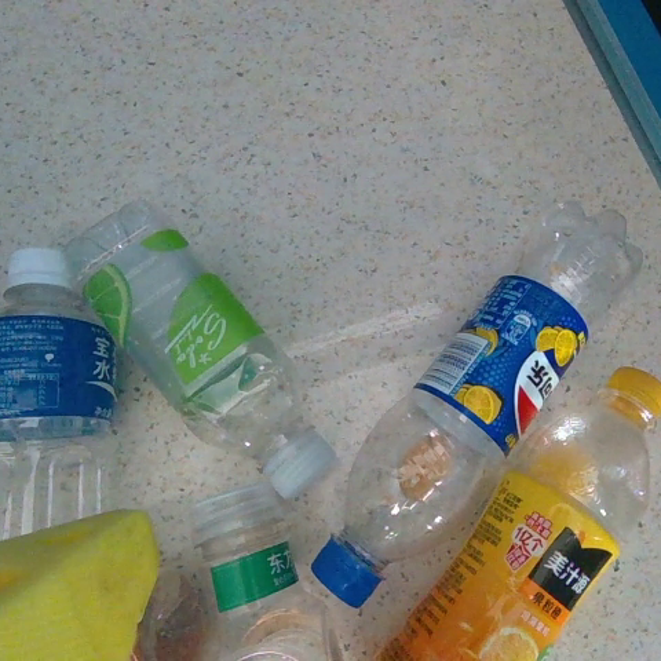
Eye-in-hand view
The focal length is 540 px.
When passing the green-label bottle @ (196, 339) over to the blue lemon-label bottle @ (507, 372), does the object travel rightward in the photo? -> yes
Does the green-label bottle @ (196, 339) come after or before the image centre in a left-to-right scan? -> before
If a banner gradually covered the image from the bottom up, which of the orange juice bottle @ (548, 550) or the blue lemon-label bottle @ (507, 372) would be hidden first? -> the orange juice bottle
